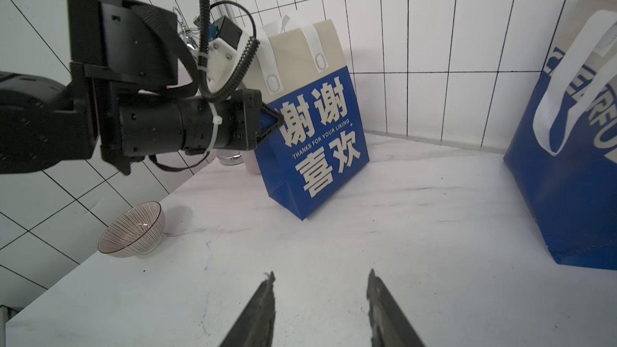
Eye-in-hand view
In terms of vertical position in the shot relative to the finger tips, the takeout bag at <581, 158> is further up.
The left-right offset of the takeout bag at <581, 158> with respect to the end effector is 27 cm to the right.
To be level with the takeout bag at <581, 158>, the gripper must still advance 15 cm.
